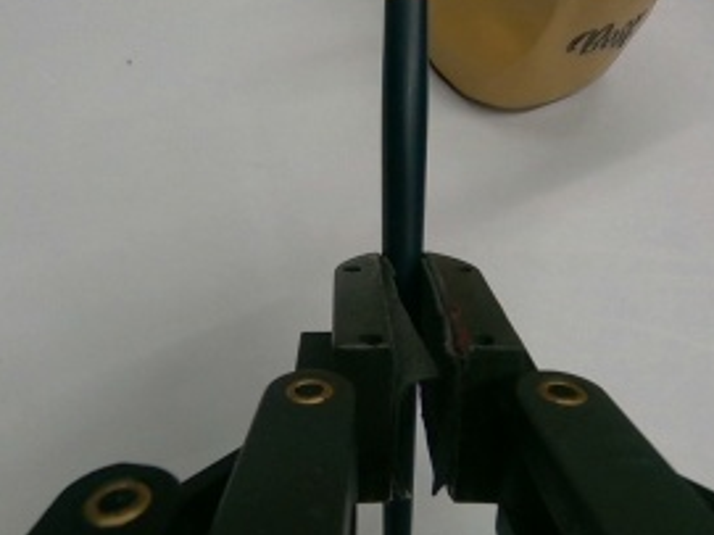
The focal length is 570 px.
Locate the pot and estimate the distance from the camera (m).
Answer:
(538, 27), 0.182 m

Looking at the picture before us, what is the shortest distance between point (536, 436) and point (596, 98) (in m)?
0.199

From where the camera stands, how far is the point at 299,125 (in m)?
0.193

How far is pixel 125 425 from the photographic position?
0.442ft

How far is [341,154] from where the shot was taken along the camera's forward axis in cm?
19.0

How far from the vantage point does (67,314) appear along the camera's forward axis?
0.145 m

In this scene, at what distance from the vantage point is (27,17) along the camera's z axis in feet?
0.637

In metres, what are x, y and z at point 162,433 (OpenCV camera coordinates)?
(-0.047, 0.040, 0.135)

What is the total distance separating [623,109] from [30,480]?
0.233 meters

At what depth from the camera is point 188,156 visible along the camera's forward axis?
17.8 centimetres

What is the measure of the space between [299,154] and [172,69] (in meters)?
0.054

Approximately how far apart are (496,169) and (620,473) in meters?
0.154

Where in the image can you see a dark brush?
(401,119)

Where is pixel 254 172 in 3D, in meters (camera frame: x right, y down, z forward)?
(-0.032, -0.030, 0.179)

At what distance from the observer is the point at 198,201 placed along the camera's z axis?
0.558 ft

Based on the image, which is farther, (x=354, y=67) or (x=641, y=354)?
(x=354, y=67)

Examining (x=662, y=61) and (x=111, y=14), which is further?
(x=662, y=61)

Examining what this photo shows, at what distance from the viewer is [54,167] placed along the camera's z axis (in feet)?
0.546

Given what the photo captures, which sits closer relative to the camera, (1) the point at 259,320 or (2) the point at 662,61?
(1) the point at 259,320
